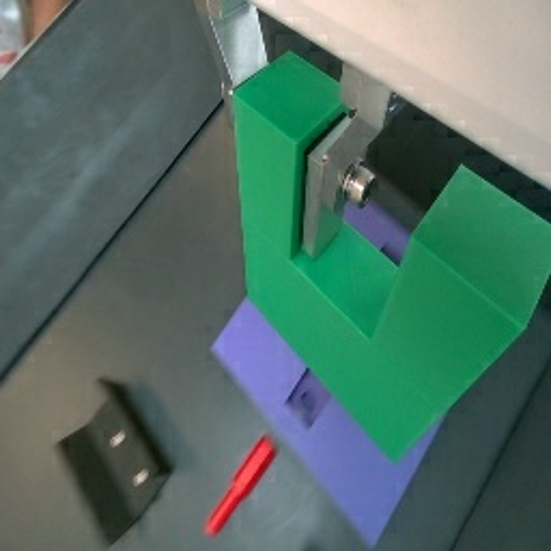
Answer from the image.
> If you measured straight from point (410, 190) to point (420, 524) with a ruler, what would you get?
Measured point to point, point (410, 190) and point (420, 524) are 31.3 centimeters apart.
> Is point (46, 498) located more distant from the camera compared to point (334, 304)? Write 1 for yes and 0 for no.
1
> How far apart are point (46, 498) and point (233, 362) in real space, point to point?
Between point (46, 498) and point (233, 362), the distance is 29.2 centimeters.
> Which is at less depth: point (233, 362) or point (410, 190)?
In the comparison between point (233, 362) and point (410, 190), the closer to the camera is point (233, 362).
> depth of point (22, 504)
The distance from the camera to point (22, 504) is 43.9 centimeters.
